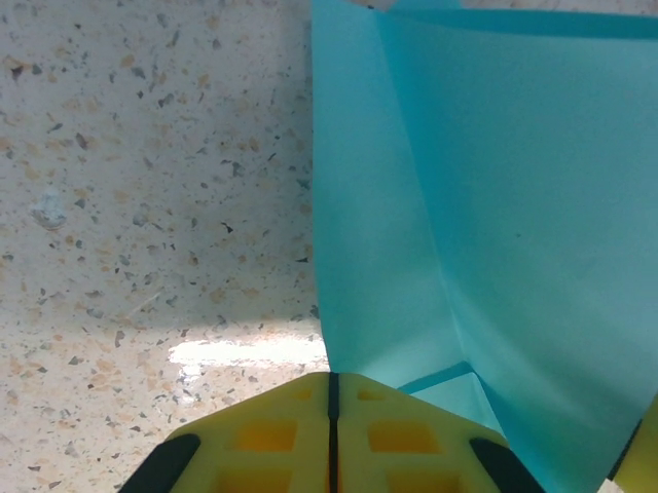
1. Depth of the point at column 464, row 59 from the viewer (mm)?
91 millimetres
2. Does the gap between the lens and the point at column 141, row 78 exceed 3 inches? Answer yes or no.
yes
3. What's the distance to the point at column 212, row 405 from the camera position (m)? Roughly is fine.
0.12 metres
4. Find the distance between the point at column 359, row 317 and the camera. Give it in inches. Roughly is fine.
4 inches
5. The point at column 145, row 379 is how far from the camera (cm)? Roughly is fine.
11 centimetres
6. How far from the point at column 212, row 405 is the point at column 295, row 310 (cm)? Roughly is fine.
4 centimetres
